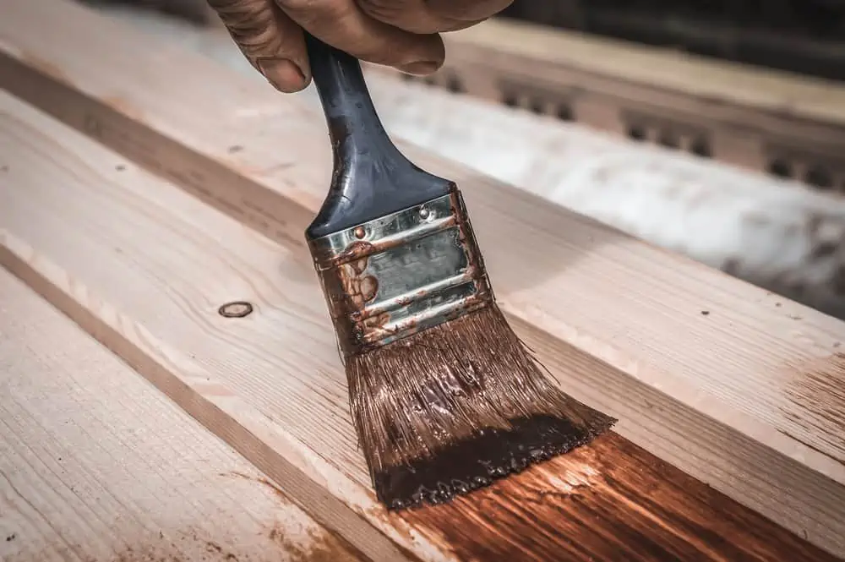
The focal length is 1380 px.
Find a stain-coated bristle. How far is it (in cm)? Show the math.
Position in the image: (460, 410)
Edges: (354, 417), (615, 420)
Size in pixels = √((615 - 354)² + (420 - 417)²) = 261 px
Physical size ≈ 9.3 cm
Distance = focal length × physical size / size in pixels = 1380 × 9.3 / 261 = 49.2 cm
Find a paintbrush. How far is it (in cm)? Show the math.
Position in the image: (421, 319)
Edges: (309, 38), (488, 481)
Size in pixels = √((488 - 309)² + (481 - 38)²) = 478 px
Physical size ≈ 17.2 cm
Distance = focal length × physical size / size in pixels = 1380 × 17.2 / 478 = 49.7 cm
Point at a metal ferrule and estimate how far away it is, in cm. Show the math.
Position in the image: (400, 274)
Edges: (328, 302), (475, 242)
Size in pixels = √((475 - 328)² + (302 - 242)²) = 159 px
Physical size ≈ 5.8 cm
Distance = focal length × physical size / size in pixels = 1380 × 5.8 / 159 = 50.3 cm
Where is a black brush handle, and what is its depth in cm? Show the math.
Position in the image: (361, 150)
Edges: (310, 35), (383, 215)
Size in pixels = √((383 - 310)² + (215 - 35)²) = 194 px
Physical size ≈ 7.1 cm
Distance = focal length × physical size / size in pixels = 1380 × 7.1 / 194 = 50.5 cm
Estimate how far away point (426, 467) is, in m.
0.47
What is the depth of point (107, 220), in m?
0.64
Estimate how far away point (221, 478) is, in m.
0.48
